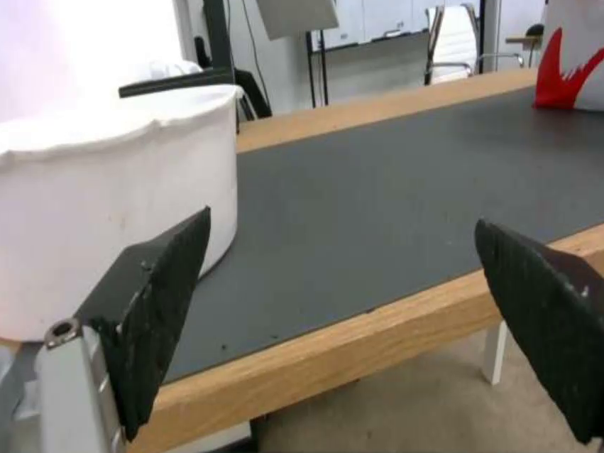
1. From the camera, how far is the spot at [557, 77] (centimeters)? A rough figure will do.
48 cm
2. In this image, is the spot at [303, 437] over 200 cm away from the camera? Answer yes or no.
No
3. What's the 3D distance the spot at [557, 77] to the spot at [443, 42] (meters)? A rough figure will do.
2.31 m
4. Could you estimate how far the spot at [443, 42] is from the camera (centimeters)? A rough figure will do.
252 cm
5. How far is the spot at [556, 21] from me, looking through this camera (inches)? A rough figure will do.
18 in
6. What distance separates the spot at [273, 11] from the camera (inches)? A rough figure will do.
75 in
